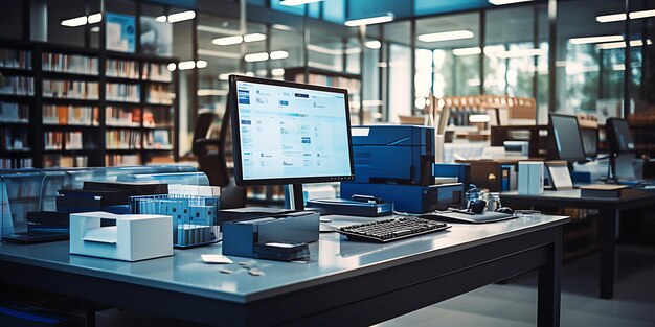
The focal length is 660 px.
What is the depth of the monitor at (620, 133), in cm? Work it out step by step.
Opposite edges: (617, 117), (617, 153)
True span ≈ 32.9 cm
Apparent span = 153 - 117 = 36 px
Depth = focal length × true span / apparent span = 660 × 32.9 / 36 = 603.2 cm
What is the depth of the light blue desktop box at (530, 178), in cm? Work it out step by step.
Opposite edges: (530, 161), (530, 194)
True span ≈ 22.3 cm
Apparent span = 194 - 161 = 33 px
Depth = focal length × true span / apparent span = 660 × 22.3 / 33 = 446.0 cm
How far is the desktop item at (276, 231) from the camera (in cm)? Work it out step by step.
Opposite edges: (221, 242), (320, 225)
True span ≈ 26.6 cm
Apparent span = √((320 - 221)² + (242 - 225)²) = 100 px
Depth = focal length × true span / apparent span = 660 × 26.6 / 100 = 175.6 cm
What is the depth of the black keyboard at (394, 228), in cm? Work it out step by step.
Opposite edges: (345, 237), (443, 222)
True span ≈ 31.1 cm
Apparent span = √((443 - 345)² + (237 - 222)²) = 99 px
Depth = focal length × true span / apparent span = 660 × 31.1 / 99 = 207.3 cm
